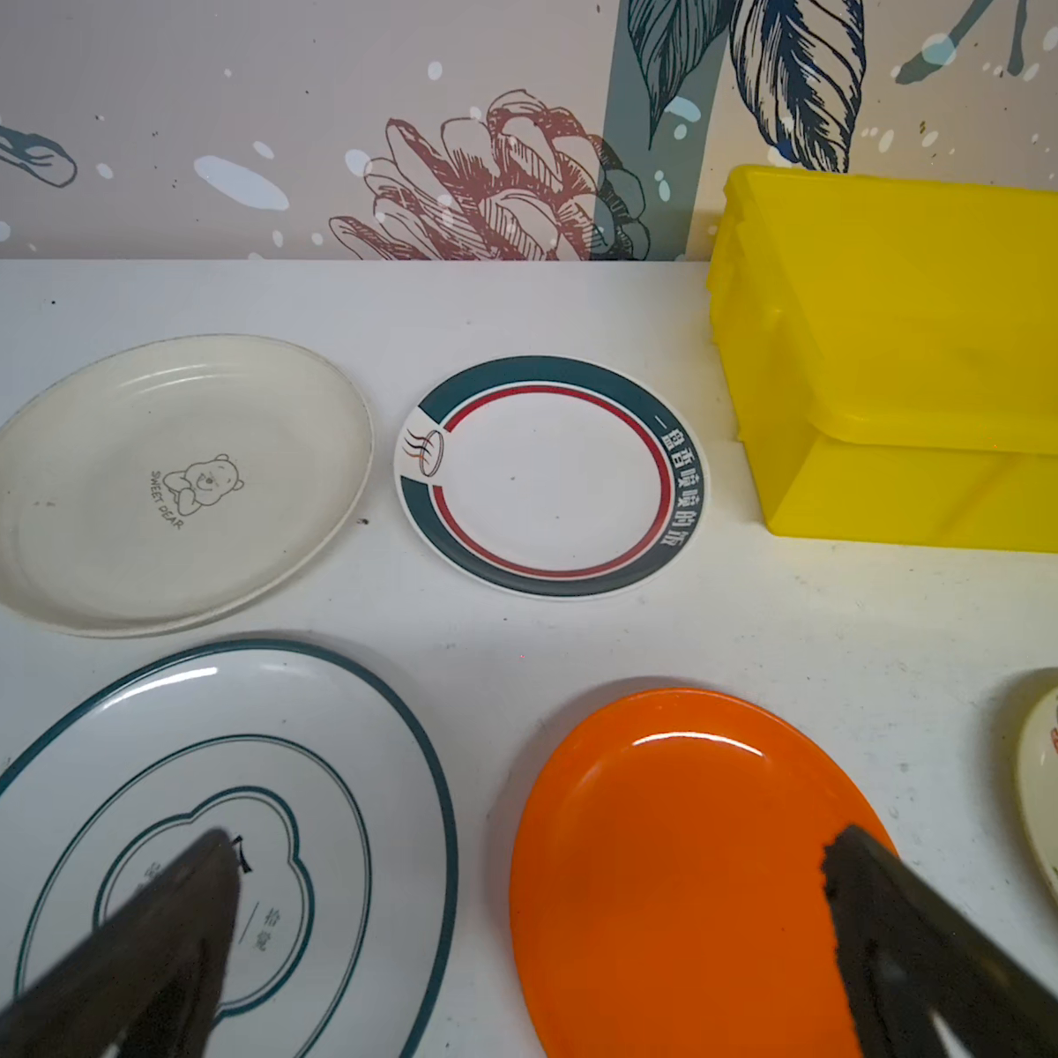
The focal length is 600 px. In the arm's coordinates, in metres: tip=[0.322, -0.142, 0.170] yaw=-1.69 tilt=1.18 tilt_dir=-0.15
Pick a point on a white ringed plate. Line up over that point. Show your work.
White ringed plate: pixel (234, 713)
Where the gripper would land: (487, 979)
Error right in the picture ≈ -0.113 m
Error up in the picture ≈ 0.087 m
Picture right, in the arm's axes = (cos(yaw), sin(yaw)) = (cos(-1.69), sin(-1.69)) = (-0.119, -0.993)
Picture up, in the arm's axes = (-sin(yaw), cos(yaw)) = (0.993, -0.119)
Move = error right × picture right + error up × picture up = -0.113 × (-0.119, -0.993) + 0.087 × (0.993, -0.119) = (0.100, 0.102) m
Goal = tip + move = (0.322, -0.142) + (0.100, 0.102) = (0.422, -0.040) m
Length of the move = √(0.100² + 0.102²) = 0.143 m
Lined up to begin with (within 0.02 m)? 0.143 ≥ 0.02, so no
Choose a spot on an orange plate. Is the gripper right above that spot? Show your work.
Orange plate: pixel (684, 862)
Where the gripper would land: (487, 979)
Error right in the picture ≈ 0.077 m
Error up in the picture ≈ 0.034 m
Picture right, in the arm's axes = (cos(yaw), sin(yaw)) = (cos(-1.69), sin(-1.69)) = (-0.119, -0.993)
Picture up, in the arm's axes = (-sin(yaw), cos(yaw)) = (0.993, -0.119)
Move = error right × picture right + error up × picture up = 0.077 × (-0.119, -0.993) + 0.034 × (0.993, -0.119) = (0.025, -0.081) m
Goal = tip + move = (0.322, -0.142) + (0.025, -0.081) = (0.347, -0.223) m
Length of the move = √(0.025² + (-0.081)²) = 0.085 m
Lined up (within 0.02 m)? 0.085 ≥ 0.02, so no
